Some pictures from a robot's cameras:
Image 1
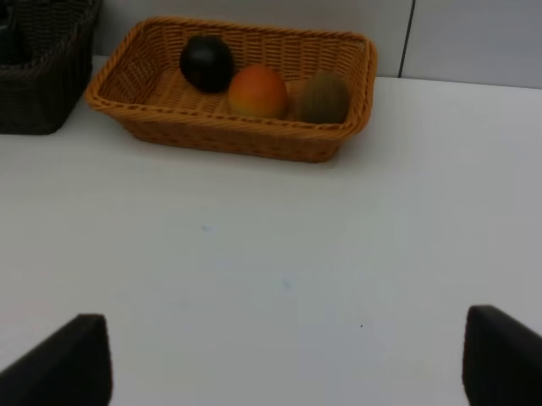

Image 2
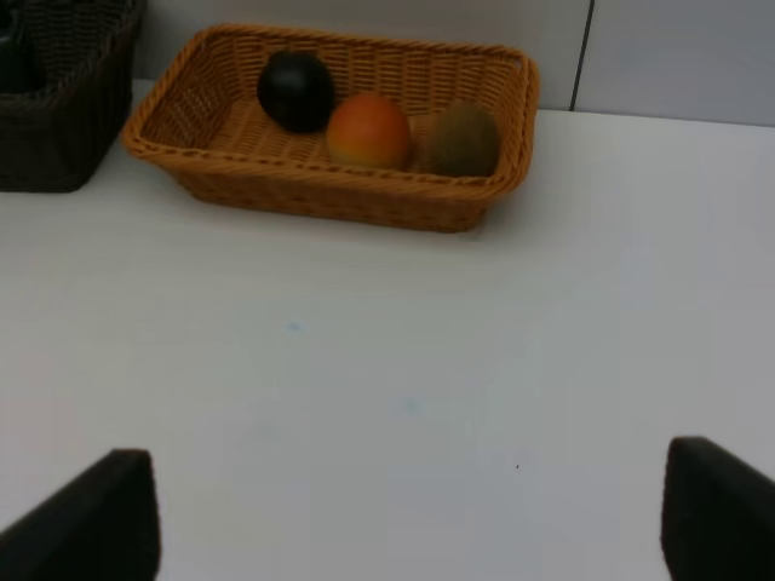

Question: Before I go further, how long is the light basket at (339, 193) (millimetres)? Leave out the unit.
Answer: 298

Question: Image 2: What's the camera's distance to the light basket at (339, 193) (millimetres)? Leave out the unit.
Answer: 525

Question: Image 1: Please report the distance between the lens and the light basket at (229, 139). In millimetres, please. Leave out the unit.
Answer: 536

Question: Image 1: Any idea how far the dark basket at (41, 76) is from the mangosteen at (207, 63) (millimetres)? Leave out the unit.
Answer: 175

